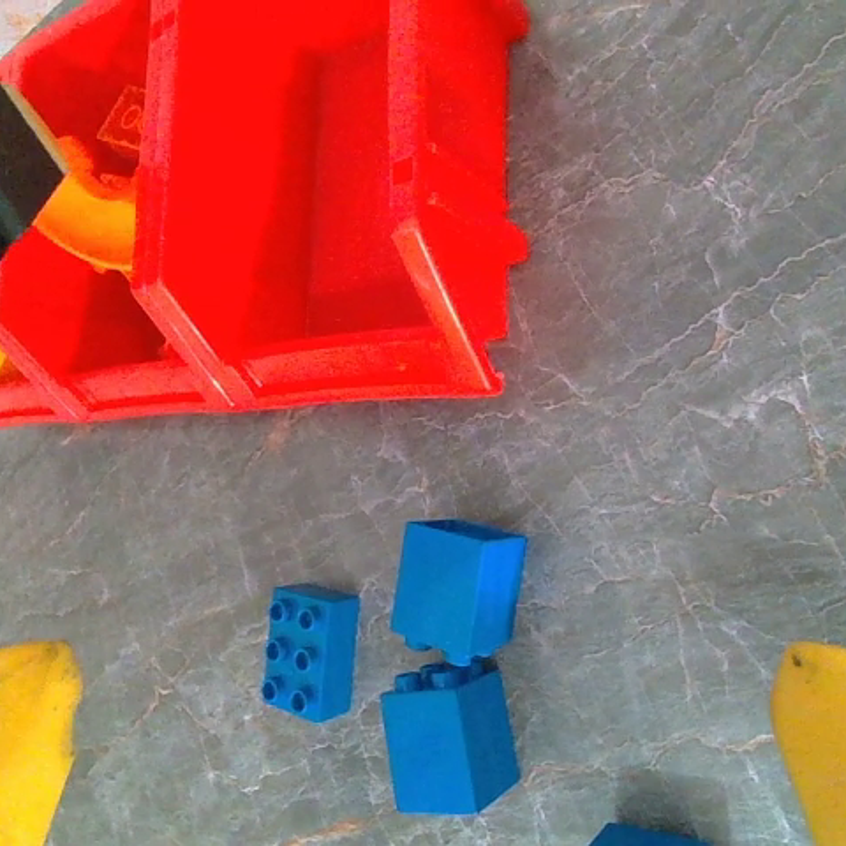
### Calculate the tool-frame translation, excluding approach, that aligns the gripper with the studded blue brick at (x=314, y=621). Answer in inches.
Left by 1.7 inches, down by 4.6 inches

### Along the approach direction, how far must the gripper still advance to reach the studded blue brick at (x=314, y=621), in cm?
13.8 centimeters

